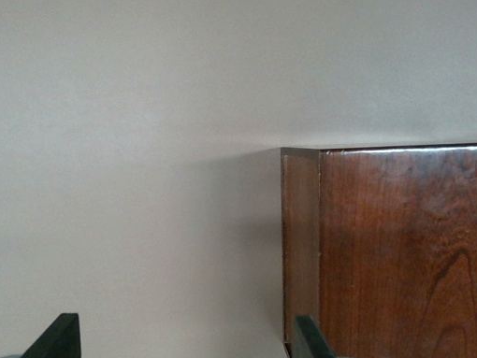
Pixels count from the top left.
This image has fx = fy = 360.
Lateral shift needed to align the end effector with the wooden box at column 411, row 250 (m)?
Just about 0.232 m to the right.

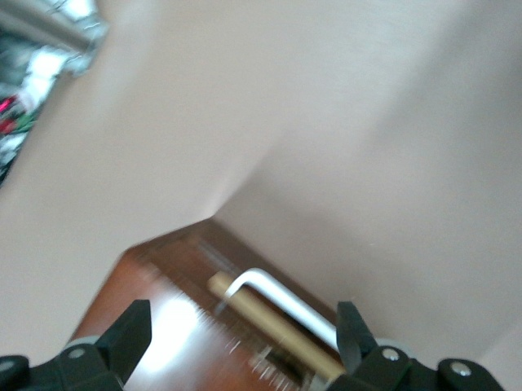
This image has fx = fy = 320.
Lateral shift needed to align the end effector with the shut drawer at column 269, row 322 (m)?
Just about 0.016 m to the right.

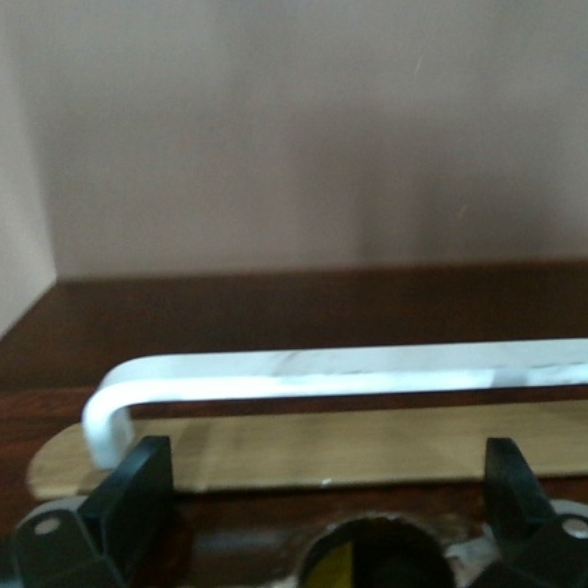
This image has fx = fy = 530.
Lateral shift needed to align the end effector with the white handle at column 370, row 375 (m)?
Just about 0.013 m to the right.

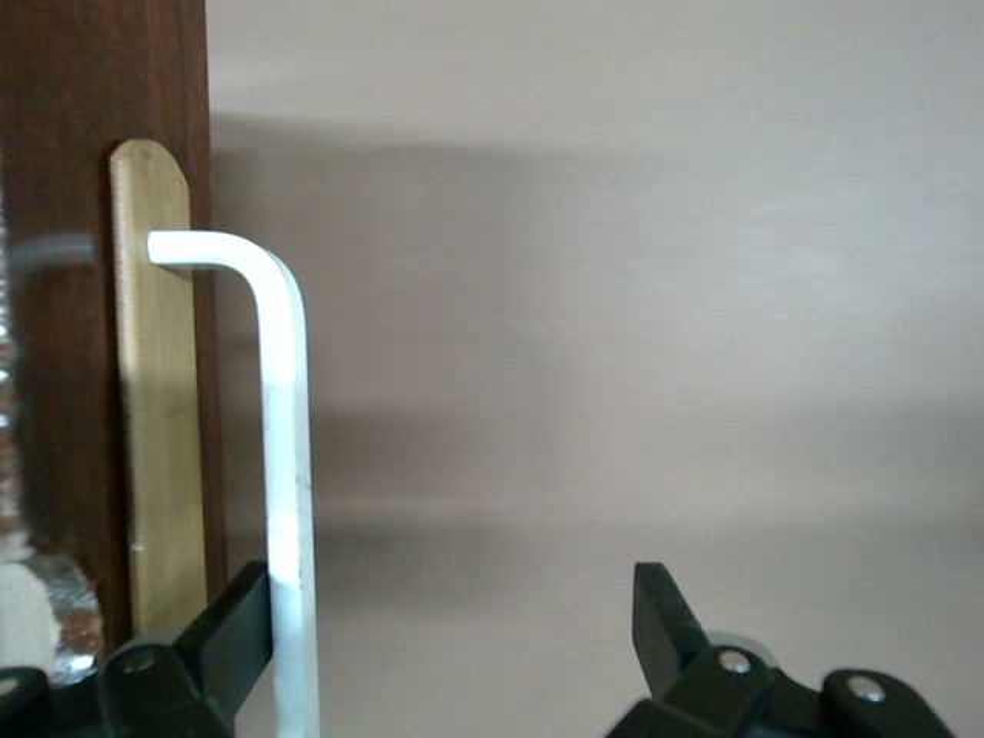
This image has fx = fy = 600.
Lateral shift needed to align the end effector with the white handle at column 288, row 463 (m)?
Just about 0.037 m to the left.

